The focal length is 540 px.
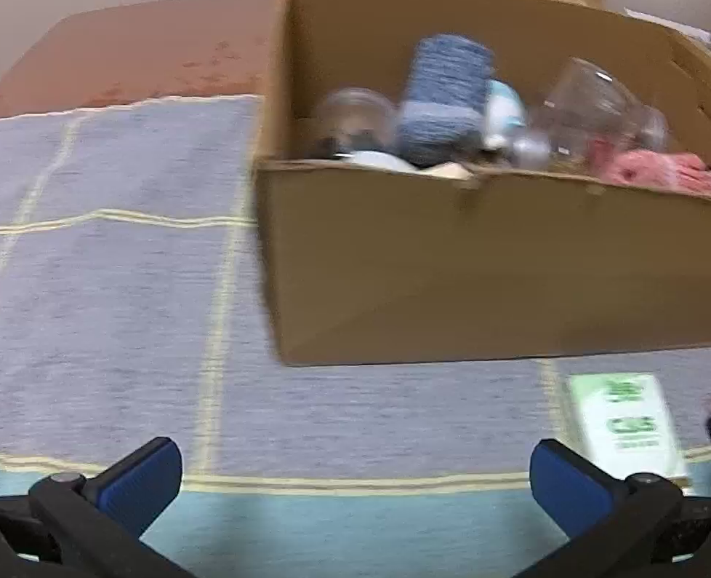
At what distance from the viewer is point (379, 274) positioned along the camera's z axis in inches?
7.53

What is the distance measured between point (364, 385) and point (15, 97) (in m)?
0.445

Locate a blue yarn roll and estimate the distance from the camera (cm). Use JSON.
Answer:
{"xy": [445, 98], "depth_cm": 31.0}

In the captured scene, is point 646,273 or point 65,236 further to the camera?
point 65,236

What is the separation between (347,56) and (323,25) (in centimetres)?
2.8

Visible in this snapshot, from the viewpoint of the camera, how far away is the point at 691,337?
243 millimetres

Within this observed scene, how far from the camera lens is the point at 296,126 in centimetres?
36.8

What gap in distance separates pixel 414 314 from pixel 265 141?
0.287ft

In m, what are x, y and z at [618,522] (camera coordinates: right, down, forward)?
(0.043, 0.038, 0.076)

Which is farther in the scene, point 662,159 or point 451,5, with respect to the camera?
point 451,5

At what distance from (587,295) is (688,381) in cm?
9.9

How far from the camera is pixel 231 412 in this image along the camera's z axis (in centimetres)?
22.0

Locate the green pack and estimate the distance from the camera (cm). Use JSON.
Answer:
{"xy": [623, 426], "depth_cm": 19.9}

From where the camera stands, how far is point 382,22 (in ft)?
1.074

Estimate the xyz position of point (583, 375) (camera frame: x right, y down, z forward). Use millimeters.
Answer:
(109, 40, 241)

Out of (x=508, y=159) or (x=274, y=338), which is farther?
(x=508, y=159)

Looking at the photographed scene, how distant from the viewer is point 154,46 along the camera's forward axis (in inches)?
19.24

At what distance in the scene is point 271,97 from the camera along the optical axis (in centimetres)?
18.6

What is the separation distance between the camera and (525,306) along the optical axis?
0.683ft
